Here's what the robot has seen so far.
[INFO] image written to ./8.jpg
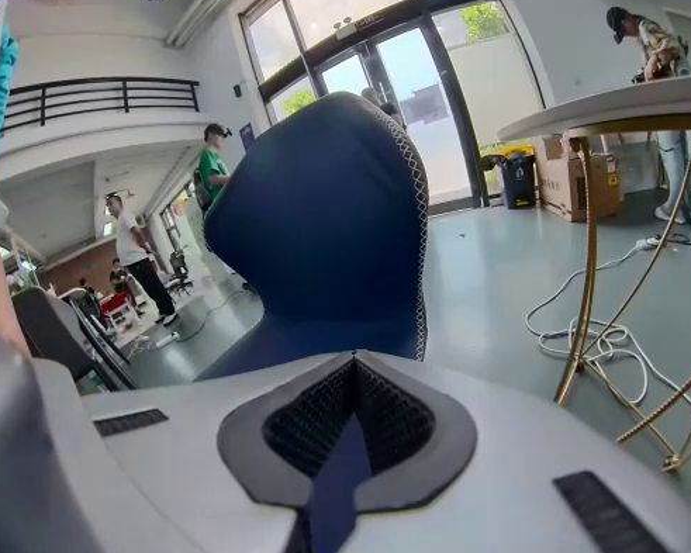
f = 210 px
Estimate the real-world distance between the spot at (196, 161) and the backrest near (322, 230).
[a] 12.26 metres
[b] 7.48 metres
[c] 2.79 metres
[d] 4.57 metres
[d]

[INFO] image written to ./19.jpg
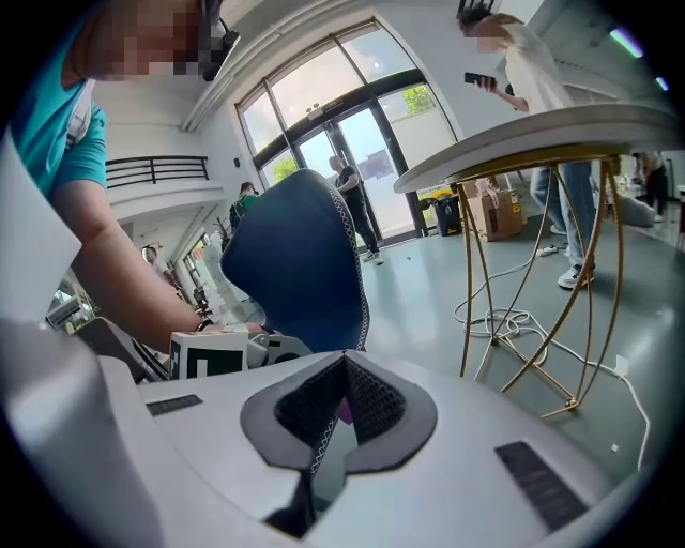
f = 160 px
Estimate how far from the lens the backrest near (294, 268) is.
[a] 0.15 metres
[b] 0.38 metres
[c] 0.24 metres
[b]

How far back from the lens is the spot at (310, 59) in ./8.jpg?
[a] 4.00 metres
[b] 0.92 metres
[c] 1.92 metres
[c]

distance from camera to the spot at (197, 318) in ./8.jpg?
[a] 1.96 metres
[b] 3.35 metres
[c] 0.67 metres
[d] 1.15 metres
[a]

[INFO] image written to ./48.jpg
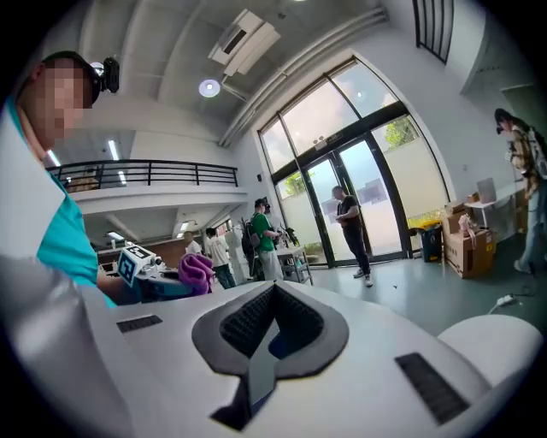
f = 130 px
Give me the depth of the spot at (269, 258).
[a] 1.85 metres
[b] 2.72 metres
[a]

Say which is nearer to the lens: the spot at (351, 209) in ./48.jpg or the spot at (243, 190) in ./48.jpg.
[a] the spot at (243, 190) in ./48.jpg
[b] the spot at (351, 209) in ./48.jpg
[b]

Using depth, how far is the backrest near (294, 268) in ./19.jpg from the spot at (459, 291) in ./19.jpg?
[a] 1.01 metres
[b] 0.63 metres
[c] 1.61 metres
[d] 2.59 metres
[a]

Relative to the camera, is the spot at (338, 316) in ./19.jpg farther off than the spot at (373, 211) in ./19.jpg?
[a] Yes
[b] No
[b]

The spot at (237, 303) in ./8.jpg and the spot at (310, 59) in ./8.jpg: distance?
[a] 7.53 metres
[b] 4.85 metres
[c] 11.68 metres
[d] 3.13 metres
[d]

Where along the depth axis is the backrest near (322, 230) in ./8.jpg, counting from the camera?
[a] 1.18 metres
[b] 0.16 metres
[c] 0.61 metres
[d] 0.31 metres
[d]

